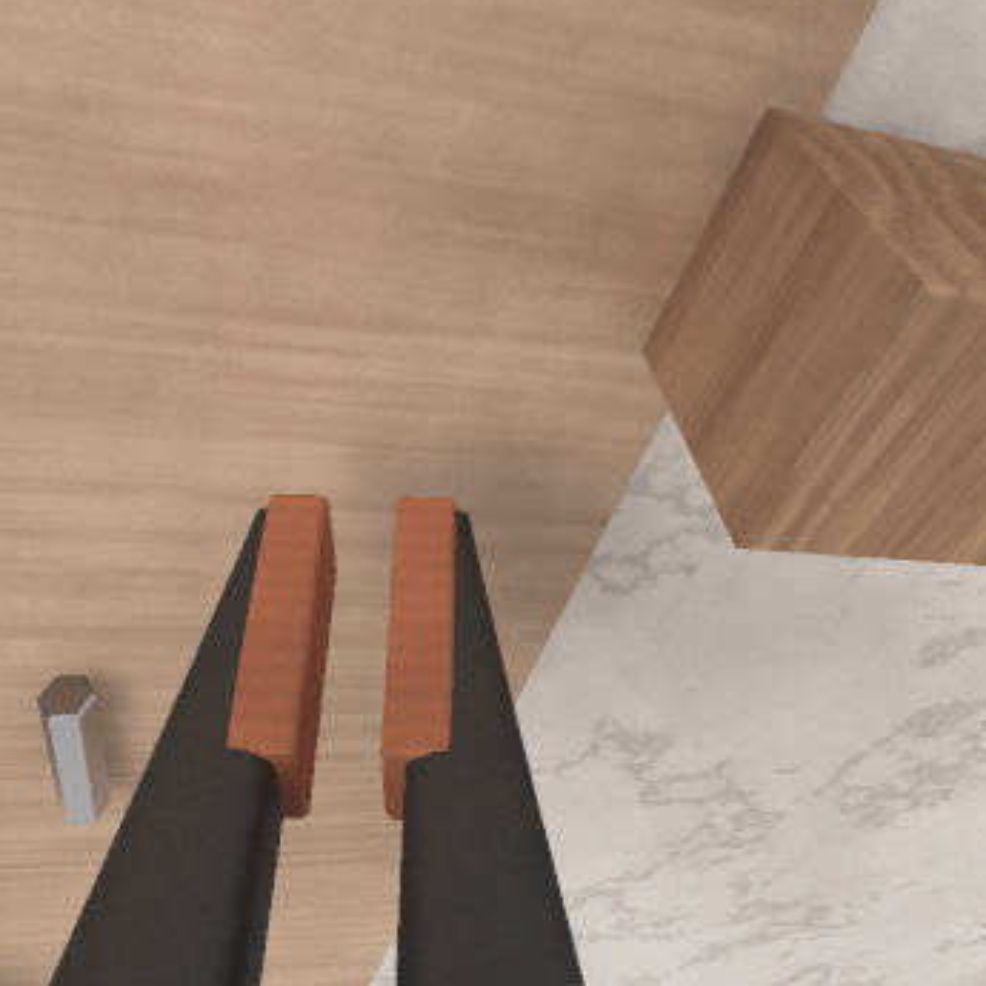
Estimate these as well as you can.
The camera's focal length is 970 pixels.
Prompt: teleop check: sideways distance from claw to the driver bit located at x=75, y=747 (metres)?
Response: left 0.055 metres

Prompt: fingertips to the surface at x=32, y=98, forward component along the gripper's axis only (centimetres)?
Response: about 2.0 centimetres

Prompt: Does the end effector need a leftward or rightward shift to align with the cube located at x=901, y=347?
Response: right

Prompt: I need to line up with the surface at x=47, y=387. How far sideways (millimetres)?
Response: left 42 millimetres

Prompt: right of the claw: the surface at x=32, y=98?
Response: no

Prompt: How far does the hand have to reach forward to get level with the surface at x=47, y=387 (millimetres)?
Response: about 17 millimetres

